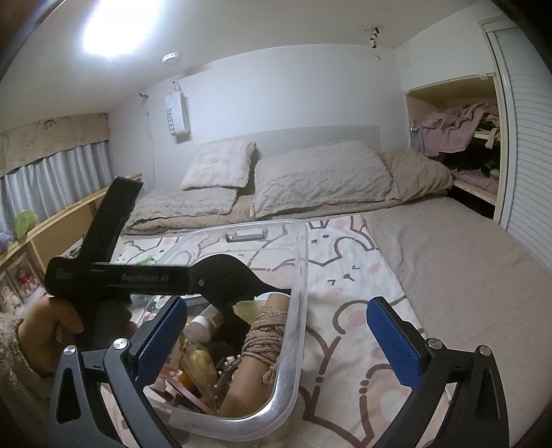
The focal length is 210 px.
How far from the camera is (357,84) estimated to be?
1.032 m

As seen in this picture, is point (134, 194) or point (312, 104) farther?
point (312, 104)

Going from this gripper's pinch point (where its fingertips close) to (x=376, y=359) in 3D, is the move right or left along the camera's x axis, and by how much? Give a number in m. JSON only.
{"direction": "right", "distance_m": 0.166}

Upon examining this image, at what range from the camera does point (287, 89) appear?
1.065 meters

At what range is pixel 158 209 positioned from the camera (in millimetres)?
979

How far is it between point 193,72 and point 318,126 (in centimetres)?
89.1

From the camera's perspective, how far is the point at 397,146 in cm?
119.7

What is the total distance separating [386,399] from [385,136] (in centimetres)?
144.6

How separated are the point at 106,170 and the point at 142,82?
74.5 centimetres

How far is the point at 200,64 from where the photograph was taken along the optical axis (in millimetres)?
945

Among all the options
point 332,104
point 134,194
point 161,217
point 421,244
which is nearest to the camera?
point 134,194

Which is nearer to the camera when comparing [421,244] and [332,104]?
[421,244]

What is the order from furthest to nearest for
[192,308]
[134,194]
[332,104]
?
[332,104]
[192,308]
[134,194]

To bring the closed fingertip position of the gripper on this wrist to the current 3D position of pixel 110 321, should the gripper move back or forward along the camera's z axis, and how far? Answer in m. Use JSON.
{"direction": "back", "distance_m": 0.020}

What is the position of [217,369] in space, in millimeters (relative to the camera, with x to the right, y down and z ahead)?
(-92, 202, 271)

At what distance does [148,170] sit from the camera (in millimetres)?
1278

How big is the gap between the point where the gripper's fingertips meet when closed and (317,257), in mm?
506

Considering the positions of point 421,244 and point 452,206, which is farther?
point 452,206

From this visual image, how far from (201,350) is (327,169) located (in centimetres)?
93.1

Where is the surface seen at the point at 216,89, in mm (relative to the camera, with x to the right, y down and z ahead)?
(-381, -917, 1047)

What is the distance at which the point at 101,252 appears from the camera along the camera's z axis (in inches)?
4.10

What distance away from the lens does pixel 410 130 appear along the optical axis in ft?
3.298

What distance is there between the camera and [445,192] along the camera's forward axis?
86.6cm

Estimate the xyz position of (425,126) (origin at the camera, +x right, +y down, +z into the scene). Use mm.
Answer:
(804, -602, 833)

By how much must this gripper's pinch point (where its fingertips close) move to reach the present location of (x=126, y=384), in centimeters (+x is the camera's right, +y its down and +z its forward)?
(-5.0, 1.2, -8.6)

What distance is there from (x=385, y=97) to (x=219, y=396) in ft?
5.339

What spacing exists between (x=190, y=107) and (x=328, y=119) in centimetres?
88.1
